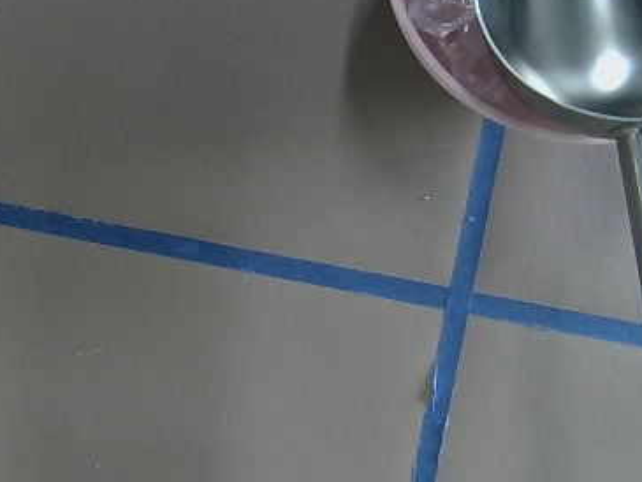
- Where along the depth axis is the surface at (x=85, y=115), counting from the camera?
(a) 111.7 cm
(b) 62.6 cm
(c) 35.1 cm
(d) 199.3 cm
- c
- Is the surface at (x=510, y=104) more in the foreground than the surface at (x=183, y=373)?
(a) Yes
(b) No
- a
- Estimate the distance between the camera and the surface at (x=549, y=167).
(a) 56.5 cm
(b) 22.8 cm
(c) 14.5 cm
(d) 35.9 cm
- d
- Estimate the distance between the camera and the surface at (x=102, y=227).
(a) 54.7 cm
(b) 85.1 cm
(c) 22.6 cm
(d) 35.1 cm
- d
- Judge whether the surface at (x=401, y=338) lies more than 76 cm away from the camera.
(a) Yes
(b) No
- b
